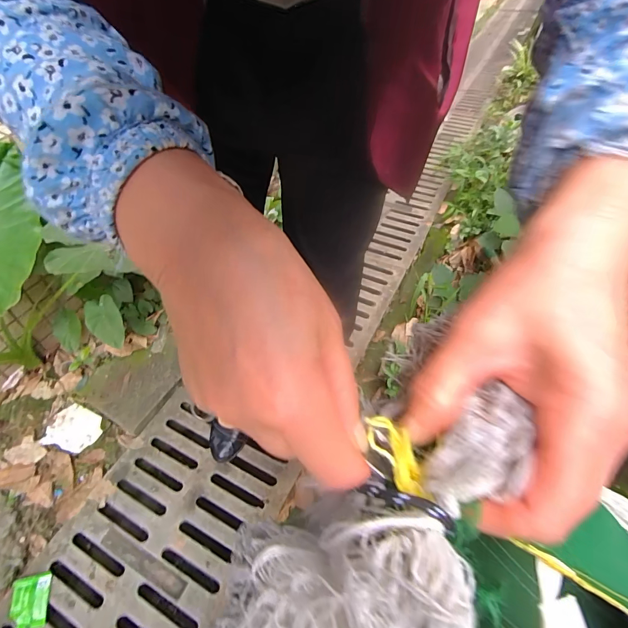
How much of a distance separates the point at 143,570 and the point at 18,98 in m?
0.795

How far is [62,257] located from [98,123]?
59.5 cm

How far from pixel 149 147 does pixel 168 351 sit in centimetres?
89.7

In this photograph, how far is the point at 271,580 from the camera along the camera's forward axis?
0.508 feet

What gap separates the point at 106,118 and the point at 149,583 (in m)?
0.810

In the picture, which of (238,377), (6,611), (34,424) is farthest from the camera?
(34,424)

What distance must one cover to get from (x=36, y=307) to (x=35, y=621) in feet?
2.017

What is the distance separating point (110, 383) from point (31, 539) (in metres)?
0.339

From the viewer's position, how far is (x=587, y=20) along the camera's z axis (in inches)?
7.79

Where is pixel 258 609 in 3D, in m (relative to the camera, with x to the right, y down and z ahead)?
(-0.023, 0.122, 0.149)

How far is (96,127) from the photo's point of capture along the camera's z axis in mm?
139

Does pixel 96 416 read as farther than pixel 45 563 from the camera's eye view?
Yes

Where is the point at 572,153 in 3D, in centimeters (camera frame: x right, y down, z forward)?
(11.6, -7.2, 17.1)

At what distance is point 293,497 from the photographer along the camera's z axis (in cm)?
77.1

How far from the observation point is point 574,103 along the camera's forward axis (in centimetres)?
18.2

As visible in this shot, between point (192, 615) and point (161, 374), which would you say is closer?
point (192, 615)

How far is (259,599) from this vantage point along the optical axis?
0.151m

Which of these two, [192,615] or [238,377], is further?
[192,615]

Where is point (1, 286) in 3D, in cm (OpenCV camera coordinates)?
(-56.6, -5.0, 63.6)

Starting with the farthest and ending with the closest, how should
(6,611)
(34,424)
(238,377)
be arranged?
1. (34,424)
2. (6,611)
3. (238,377)

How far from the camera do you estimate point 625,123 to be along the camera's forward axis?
0.510 feet

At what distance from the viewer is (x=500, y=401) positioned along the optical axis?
0.149 metres

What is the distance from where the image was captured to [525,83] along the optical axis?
2.042m
